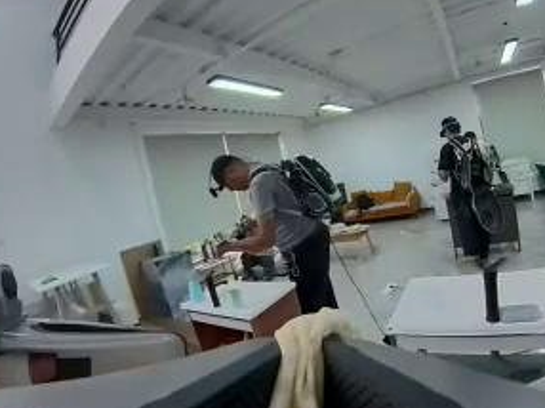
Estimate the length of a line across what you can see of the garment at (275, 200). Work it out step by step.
Physical size ~ 47.4 cm
Edges: (255, 171), (302, 239)
Size in the image = sqrt((302 - 255)**2 + (239 - 171)**2) = 83 px
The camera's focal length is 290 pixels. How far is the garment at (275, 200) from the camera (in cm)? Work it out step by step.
Distance from the camera = focal length * physical size / size in the image = 290 * 47.4 / 83 = 165.6 cm
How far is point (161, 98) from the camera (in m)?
3.565
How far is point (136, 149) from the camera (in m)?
3.601
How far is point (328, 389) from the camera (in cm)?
9.6
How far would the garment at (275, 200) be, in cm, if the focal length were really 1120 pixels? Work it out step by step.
Distance from the camera = focal length * physical size / size in the image = 1120 * 47.4 / 83 = 639.6 cm
